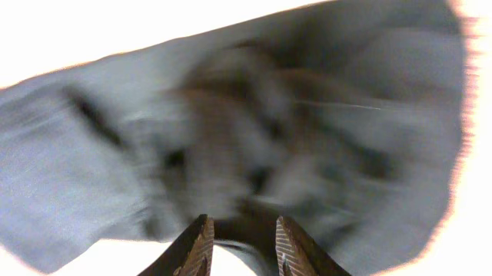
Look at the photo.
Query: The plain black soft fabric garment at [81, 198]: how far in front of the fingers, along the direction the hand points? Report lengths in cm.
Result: Around 9.7 cm forward.
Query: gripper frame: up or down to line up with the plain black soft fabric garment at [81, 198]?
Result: Go down.
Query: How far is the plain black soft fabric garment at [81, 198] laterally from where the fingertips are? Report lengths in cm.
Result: Close to 13.9 cm to the left.
